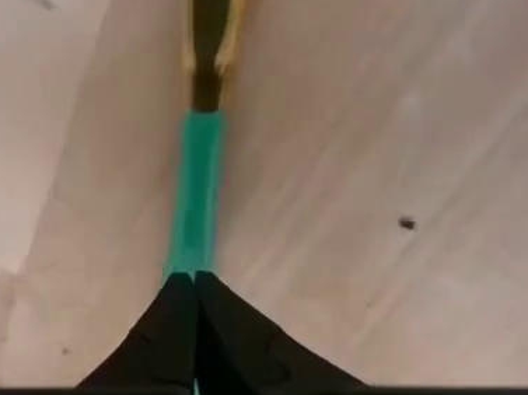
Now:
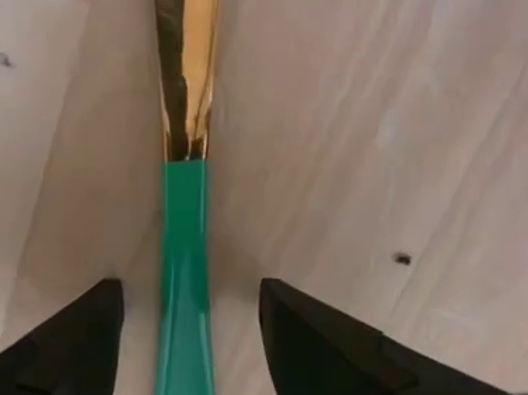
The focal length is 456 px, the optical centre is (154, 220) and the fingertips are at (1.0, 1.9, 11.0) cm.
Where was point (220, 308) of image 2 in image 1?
[229, 242]
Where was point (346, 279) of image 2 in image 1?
[349, 235]
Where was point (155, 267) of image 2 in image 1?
[170, 201]
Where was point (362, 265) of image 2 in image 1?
[366, 225]
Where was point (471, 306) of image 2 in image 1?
[468, 276]
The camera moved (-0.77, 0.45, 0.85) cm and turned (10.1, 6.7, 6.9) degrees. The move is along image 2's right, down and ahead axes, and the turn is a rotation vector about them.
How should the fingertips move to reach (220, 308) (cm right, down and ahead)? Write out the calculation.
In image 1: (229, 242)
Lens distortion: small
Without the rotation = (229, 242) rotated by (-10.1, -6.7, -6.9) degrees = (183, 317)
Disparity in x = 183 - 220 = -37 px
Pixels from centre = 183 - 154 = 29 px
Depth = (focal length × move right - pixels from centre × move ahead) / disparity = (456 × (-0.77) - 29 × 0.85) / (-37) = (-351.12 - 24.65) / (-37) = -375.77 / (-37) = 10.2 cm
Right of the camera = (x - centre x) × depth / focal length = (220 - 154) × 10.2 / 456 = 1.5 cm
Down from the camera = (y - centre y) × depth / focal length = (308 - 220) × 10.2 / 456 = 2.0 cm
From the fingertips = (right, down, depth) - fingertips = (1.5, 2.0, 10.2) - (1.0, 1.9, 11.0) = (0.5, 0.1, -0.8) cm
Would closing now pinch that exact spot? yes
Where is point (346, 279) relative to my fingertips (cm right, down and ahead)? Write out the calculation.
In image 1: (349, 235)
Lens distortion: small
Without the rotation = (349, 235) rotated by (-10.1, -6.7, -6.9) degrees = (296, 294)
Disparity in x = 296 - 346 = -50 px
Pixels from centre = 296 - 154 = 142 px
Depth = (focal length × move right - pixels from centre × move ahead) / disparity = (456 × (-0.77) - 142 × 0.85) / (-50) = (-351.12 - 120.7) / (-50) = -471.82 / (-50) = 9.4 cm
Right of the camera = (x - centre x) × depth / focal length = (346 - 154) × 9.4 / 456 = 4.0 cm
Down from the camera = (y - centre y) × depth / focal length = (279 - 220) × 9.4 / 456 = 1.2 cm
From the fingertips = (right, down, depth) - fingertips = (4.0, 1.2, 9.4) - (1.0, 1.9, 11.0) = (3.0, -0.7, -1.6) cm
Would closing now pinch that exact spot? maybe
